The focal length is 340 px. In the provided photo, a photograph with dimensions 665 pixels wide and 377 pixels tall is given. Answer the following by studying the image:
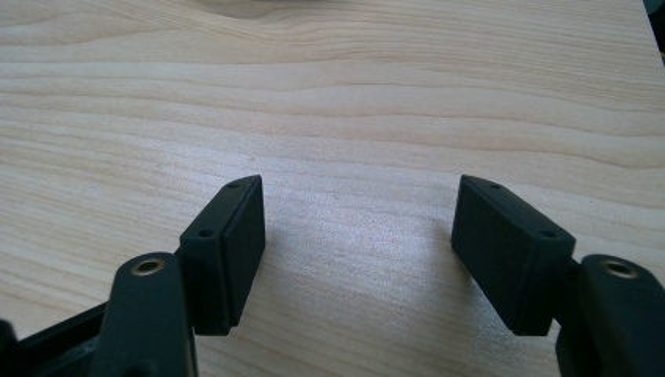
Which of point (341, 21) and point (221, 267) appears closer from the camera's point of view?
point (221, 267)

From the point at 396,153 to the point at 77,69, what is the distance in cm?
14.2

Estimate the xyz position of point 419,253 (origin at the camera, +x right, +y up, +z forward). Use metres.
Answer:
(0.029, -0.022, 0.112)

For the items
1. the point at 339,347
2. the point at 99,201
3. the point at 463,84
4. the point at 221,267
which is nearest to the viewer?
the point at 221,267

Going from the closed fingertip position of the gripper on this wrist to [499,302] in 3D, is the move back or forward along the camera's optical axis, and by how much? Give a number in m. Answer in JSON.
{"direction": "back", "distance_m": 0.037}

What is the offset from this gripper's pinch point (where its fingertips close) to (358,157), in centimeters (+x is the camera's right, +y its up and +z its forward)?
(0.1, 1.8, 1.6)

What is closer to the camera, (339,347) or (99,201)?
(339,347)

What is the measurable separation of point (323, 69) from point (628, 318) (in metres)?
0.129

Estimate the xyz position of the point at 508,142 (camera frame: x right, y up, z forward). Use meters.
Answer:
(0.069, 0.018, 0.132)

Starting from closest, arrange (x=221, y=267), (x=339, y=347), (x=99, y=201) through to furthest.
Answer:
1. (x=221, y=267)
2. (x=339, y=347)
3. (x=99, y=201)

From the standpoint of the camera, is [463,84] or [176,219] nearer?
[176,219]

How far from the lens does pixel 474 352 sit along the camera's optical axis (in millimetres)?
98

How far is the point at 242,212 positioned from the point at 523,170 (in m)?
0.104

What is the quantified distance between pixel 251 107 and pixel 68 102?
7.7 cm

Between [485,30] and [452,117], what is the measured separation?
0.184ft

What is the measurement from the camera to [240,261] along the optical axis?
0.246 ft

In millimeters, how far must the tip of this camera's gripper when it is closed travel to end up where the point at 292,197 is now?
25

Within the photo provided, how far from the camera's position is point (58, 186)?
12.3 cm

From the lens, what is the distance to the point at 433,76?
147 mm

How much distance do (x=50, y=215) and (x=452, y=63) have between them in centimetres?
16.8

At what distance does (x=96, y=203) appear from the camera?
121 millimetres

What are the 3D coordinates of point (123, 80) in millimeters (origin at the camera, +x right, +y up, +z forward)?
(-90, 46, 145)

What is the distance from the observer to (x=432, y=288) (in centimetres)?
10.7

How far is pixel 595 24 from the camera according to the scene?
162 mm

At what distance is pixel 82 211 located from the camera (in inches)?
4.69

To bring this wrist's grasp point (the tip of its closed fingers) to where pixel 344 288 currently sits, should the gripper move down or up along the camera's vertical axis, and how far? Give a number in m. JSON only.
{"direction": "down", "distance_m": 0.025}

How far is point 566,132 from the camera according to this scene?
13.4cm
